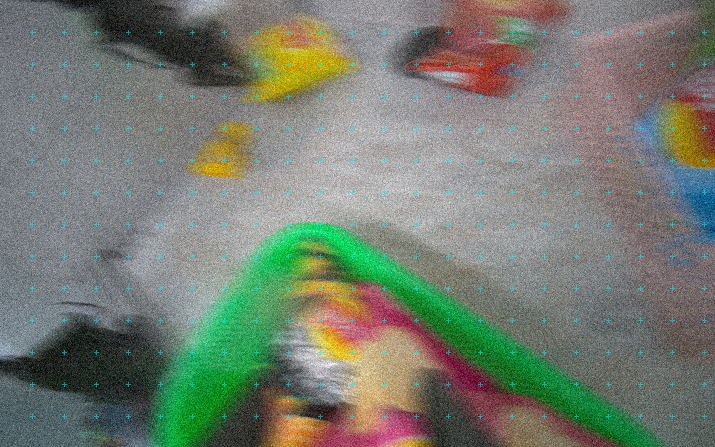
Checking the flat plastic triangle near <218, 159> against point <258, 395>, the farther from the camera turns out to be the flat plastic triangle near <218, 159>.
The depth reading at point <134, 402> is 37 cm.
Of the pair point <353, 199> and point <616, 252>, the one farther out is point <353, 199>.
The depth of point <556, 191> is 32 cm.
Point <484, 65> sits 35 cm from the camera.
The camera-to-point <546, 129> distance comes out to 35 cm.
